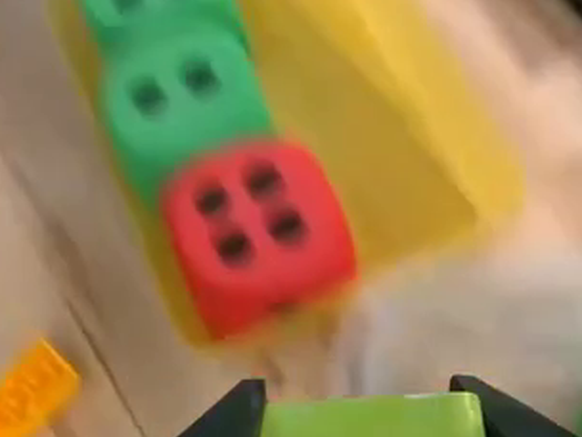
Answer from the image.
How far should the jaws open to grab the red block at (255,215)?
7.8 cm

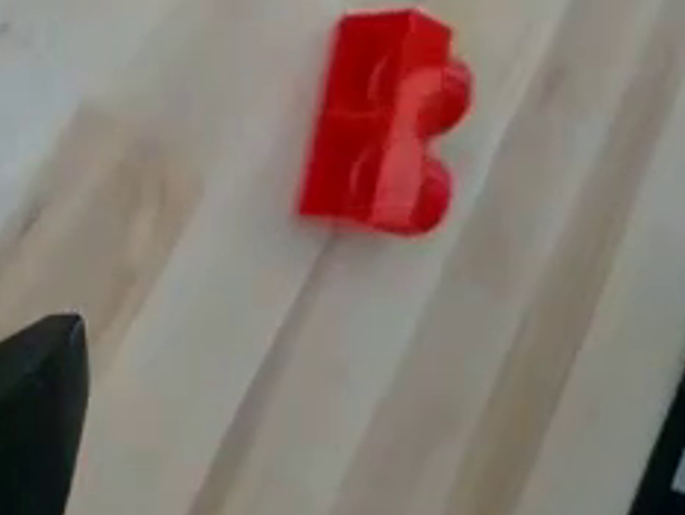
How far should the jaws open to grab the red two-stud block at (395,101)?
3.8 cm

